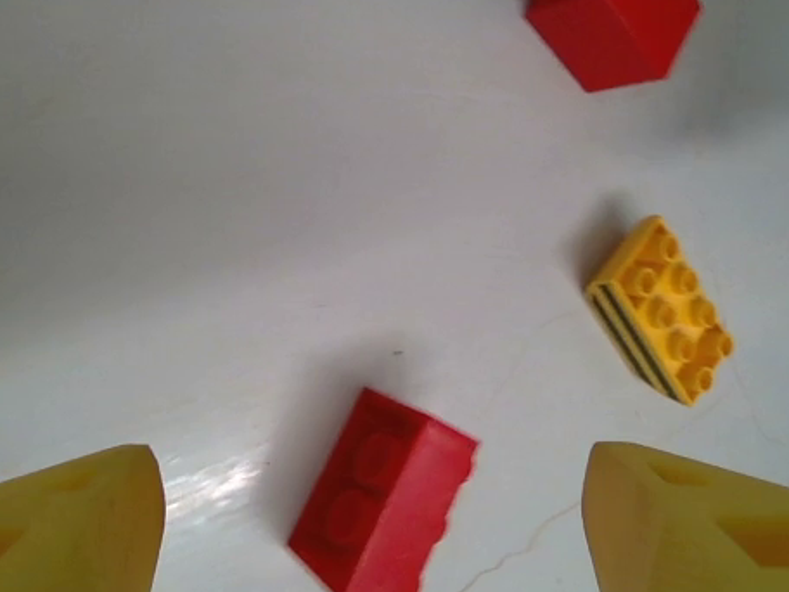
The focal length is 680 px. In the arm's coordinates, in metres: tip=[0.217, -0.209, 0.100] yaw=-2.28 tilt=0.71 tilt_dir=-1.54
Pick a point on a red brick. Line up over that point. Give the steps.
Red brick: pixel (384, 525)
Going straight down, the gripper lands at: (186, 373)
Gap right in the image ≈ 0.037 m
Gap up in the image ≈ -0.035 m
Image right, in the arm's axes = (cos(yaw), sin(yaw)) = (cos(-2.28), sin(-2.28)) = (-0.651, -0.759)
Image up, in the arm's axes = (-sin(yaw), cos(yaw)) = (0.759, -0.651)
Move = gap right × image right + gap up × image up = 0.037 × (-0.651, -0.759) + (-0.035) × (0.759, -0.651) = (-0.051, -0.005) m
Target = tip + move = (0.217, -0.209) + (-0.051, -0.005) = (0.166, -0.214) m
Distance to move = √((-0.051)² + (-0.005)²) = 0.051 m
Lined up already (within 0.02 m)? 0.051 ≥ 0.02, so no
